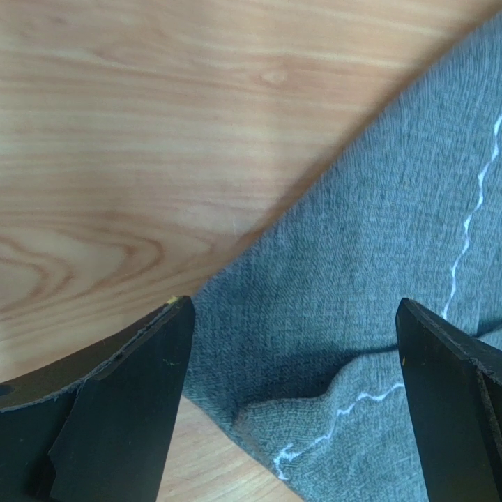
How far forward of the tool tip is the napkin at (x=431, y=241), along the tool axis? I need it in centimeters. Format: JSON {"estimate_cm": 6}
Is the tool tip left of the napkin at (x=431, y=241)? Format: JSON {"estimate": true}
